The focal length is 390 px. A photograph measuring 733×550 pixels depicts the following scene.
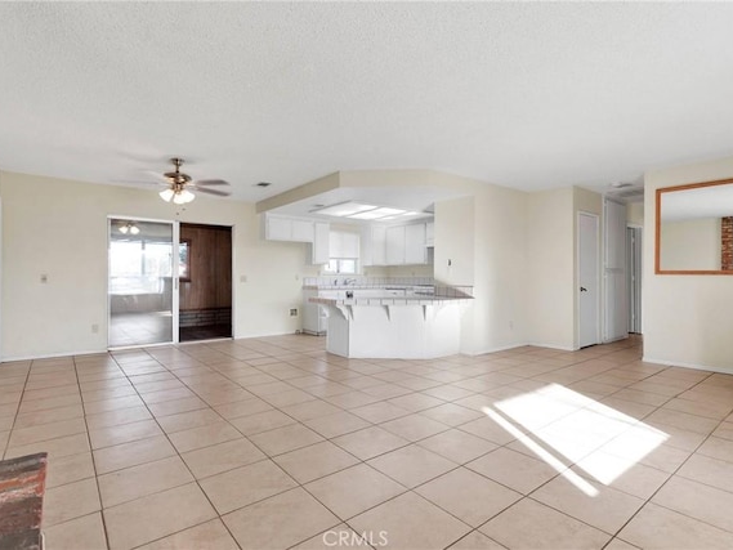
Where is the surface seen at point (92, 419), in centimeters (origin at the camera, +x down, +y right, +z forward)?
(116, -219, 327)

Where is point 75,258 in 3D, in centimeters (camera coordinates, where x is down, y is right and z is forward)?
(-24, -420, 593)

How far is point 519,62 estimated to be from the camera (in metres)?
2.46

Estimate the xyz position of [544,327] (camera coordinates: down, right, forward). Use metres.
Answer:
(0.84, 2.84, 6.16)

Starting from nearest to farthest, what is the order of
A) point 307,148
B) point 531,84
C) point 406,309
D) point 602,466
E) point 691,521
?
1. point 691,521
2. point 602,466
3. point 531,84
4. point 307,148
5. point 406,309

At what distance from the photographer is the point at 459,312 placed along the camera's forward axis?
5702 millimetres

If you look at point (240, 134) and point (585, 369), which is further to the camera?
point (585, 369)

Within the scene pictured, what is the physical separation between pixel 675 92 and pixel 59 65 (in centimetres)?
424

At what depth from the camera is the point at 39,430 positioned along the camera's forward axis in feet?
9.96

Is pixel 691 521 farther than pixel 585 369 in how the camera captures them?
No

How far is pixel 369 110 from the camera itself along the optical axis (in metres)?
3.23

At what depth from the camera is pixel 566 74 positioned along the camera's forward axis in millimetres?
2582

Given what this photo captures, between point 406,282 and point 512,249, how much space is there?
313 cm

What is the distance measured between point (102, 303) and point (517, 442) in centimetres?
608

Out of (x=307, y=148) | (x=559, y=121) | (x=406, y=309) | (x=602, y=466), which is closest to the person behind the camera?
(x=602, y=466)

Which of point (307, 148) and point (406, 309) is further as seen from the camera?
point (406, 309)

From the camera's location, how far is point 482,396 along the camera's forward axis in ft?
12.2

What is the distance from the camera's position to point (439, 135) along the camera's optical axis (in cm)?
378

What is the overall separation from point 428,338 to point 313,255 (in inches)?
139

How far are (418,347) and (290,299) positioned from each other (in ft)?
11.5

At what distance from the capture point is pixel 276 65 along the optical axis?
2576 mm

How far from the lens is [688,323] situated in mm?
4649

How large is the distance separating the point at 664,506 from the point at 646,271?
3.97 metres
